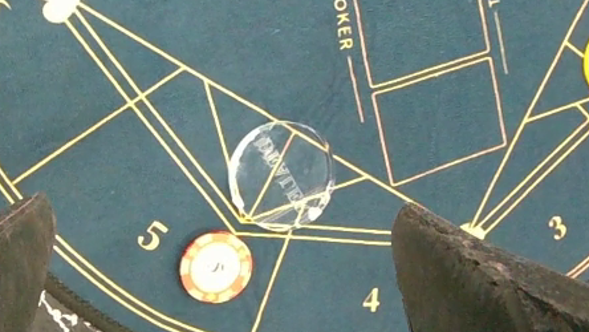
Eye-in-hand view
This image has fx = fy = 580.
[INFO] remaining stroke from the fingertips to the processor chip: Not visible
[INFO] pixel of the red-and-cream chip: (x=215, y=264)
